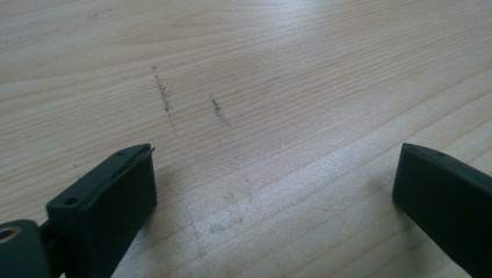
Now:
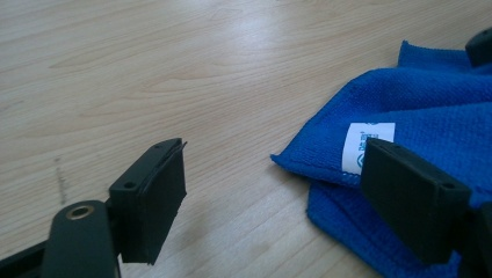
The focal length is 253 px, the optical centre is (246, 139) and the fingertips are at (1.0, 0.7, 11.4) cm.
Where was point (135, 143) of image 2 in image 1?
[236, 55]
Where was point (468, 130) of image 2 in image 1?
out of view
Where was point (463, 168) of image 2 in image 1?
out of view
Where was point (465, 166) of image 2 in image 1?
out of view
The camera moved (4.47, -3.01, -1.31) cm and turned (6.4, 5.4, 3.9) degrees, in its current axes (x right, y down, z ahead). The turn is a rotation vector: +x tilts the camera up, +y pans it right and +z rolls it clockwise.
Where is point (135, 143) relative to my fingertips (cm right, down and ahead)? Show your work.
Same point in image 1: (236, 55)
Lens distortion: small
With the camera's turn undone = (236, 55) rotated by (-6.4, -5.4, -3.9) degrees = (208, 86)
Shift in x = 208 − 135 = 73 px
Pixels from centre = 208 − 246 = -38 px
Depth = (focal length × move right − pixels from centre × move ahead) ÷ shift = (253 × 4.47 − (-38) × (-1.31)) ÷ 73 = (1130.91 − 49.78) ÷ 73 = 1081.13 ÷ 73 = 14.8 cm
Right of the camera = (x − centre x) × depth ÷ focal length = (135 − 246) × 14.8 ÷ 253 = -6.5 cm
Down from the camera = (y − centre y) × depth ÷ focal length = (143 − 139) × 14.8 ÷ 253 = 0.2 cm
From the fingertips = (right, down, depth) − fingertips = (-6.5, 0.2, 14.8) − (1.0, 0.7, 11.4) = (-7.5, -0.5, 3.4) cm
If I closed now, would that point be between the fingertips? no
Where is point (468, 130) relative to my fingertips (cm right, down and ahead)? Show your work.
Same point in image 1: out of view, so can't triangulate
Estimated depth ≈ 11.1 cm
Right of the camera = (x − centre x) × depth ÷ focal length = (468 − 246) × 11.1 ÷ 253 = 9.7 cm
Down from the camera = (y − centre y) × depth ÷ focal length = (130 − 139) × 11.1 ÷ 253 = -0.4 cm
From the fingertips = (right, down, depth) − fingertips = (9.7, -0.4, 11.1) − (1.0, 0.7, 11.4) = (8.7, -1.1, -0.3) cm
If I closed now, would that point be between the fingertips? no
